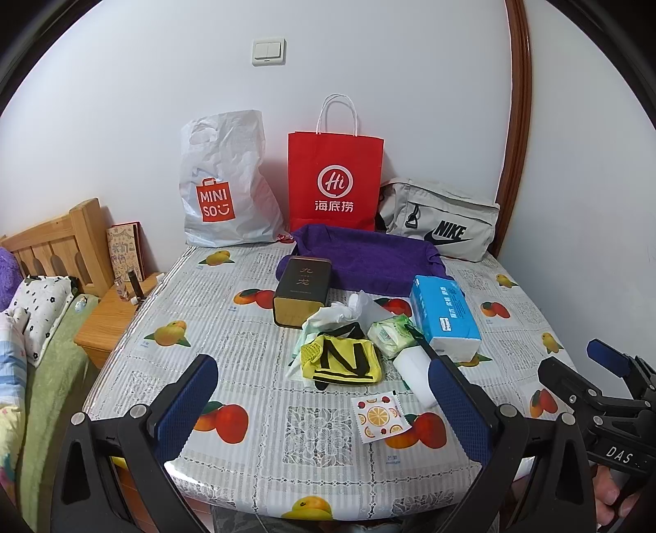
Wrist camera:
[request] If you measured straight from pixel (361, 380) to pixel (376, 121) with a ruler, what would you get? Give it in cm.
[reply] 65.6 centimeters
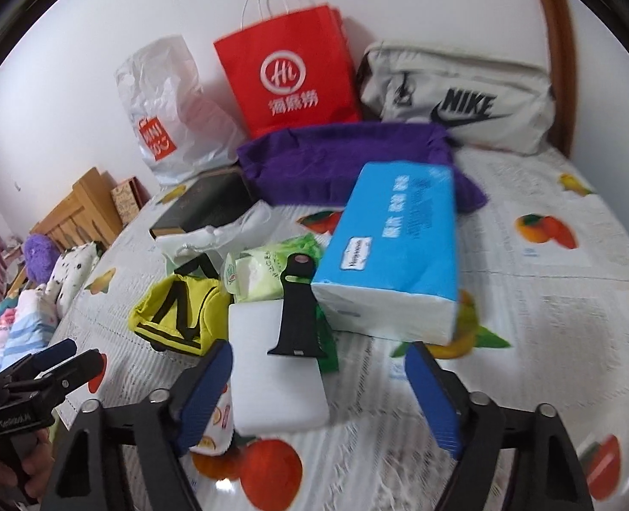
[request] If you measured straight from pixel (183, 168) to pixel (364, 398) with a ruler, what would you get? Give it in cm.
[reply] 54.8 centimeters
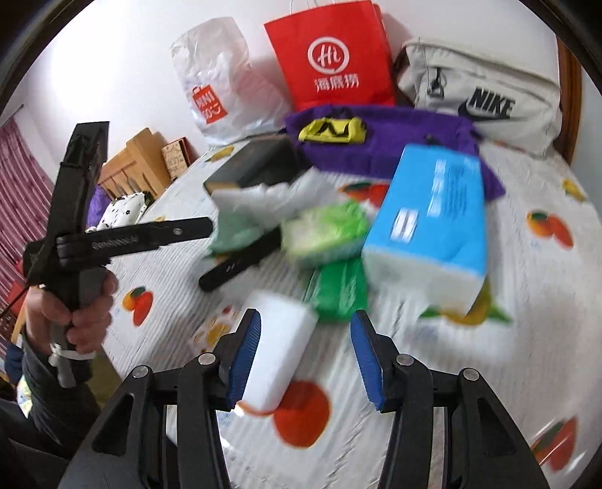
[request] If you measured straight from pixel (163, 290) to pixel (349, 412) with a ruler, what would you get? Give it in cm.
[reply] 25.7 centimeters
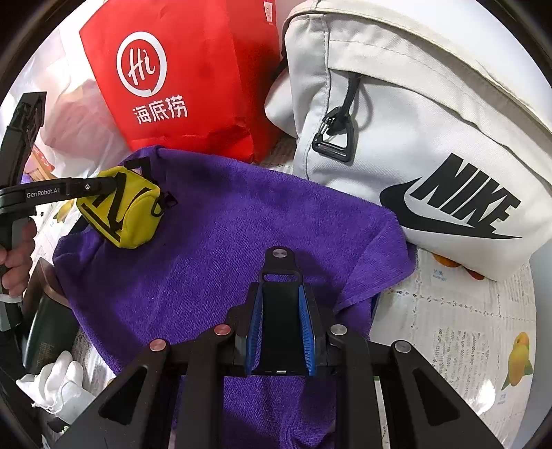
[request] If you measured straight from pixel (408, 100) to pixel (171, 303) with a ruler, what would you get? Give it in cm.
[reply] 22.5 centimeters
